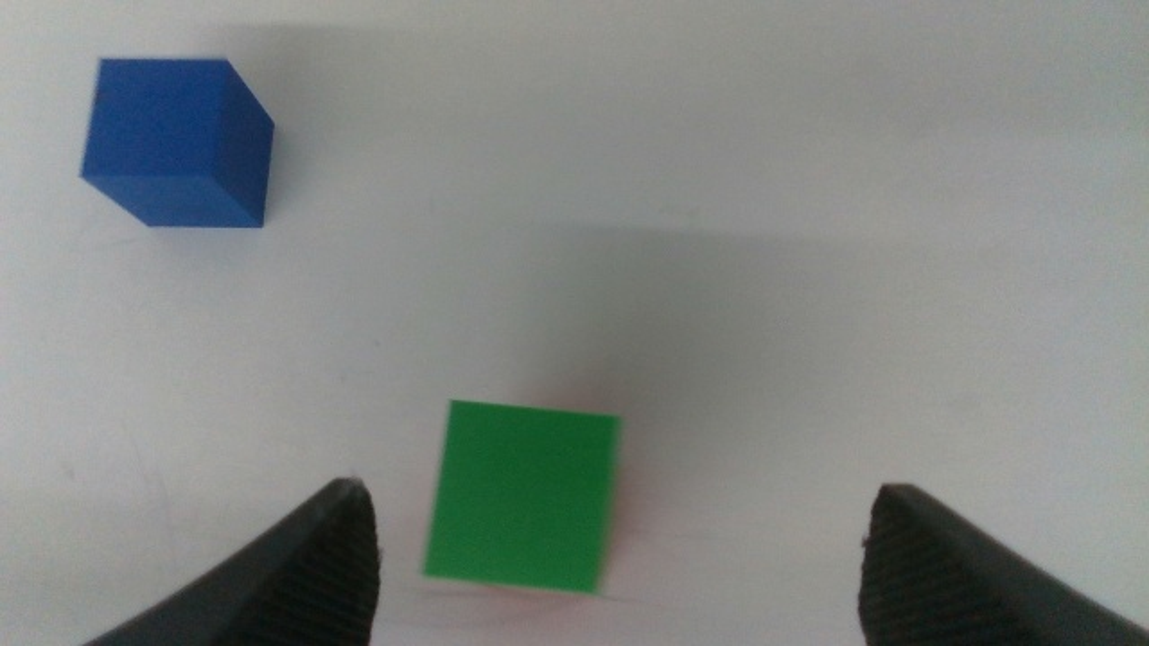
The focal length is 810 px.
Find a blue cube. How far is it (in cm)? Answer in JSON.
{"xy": [176, 155], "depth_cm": 31.0}
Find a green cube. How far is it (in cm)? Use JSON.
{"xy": [521, 523], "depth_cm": 22.6}
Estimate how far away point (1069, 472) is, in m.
0.328
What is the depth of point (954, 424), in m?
0.334
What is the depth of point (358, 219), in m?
0.357
